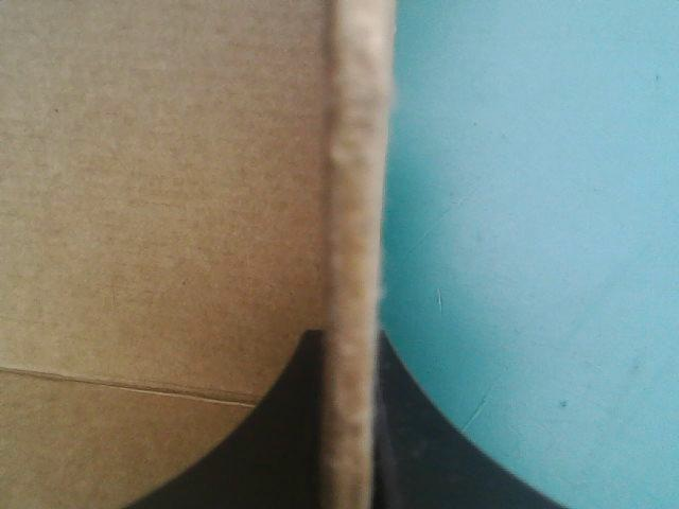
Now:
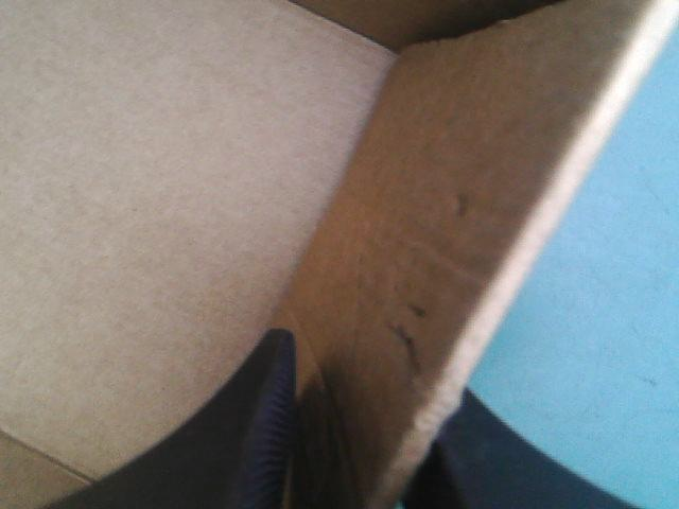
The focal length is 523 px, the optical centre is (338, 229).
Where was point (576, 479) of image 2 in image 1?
on the gripper
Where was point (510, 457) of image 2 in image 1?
on the gripper
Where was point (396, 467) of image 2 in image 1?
moved
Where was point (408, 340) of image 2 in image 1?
on the gripper
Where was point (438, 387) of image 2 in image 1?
moved
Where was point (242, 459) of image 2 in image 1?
on the gripper
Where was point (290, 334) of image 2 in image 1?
on the gripper
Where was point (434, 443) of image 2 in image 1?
on the gripper
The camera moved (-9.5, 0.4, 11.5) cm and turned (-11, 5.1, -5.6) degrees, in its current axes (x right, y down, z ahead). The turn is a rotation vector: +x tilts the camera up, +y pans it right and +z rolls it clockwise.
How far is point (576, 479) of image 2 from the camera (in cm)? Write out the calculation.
Same point in image 1: it moves with the camera, so can't triangulate
Depth ≈ 6.7 cm
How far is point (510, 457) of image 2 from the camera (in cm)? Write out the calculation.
Same point in image 1: it moves with the camera, so can't triangulate
Depth ≈ 7.2 cm
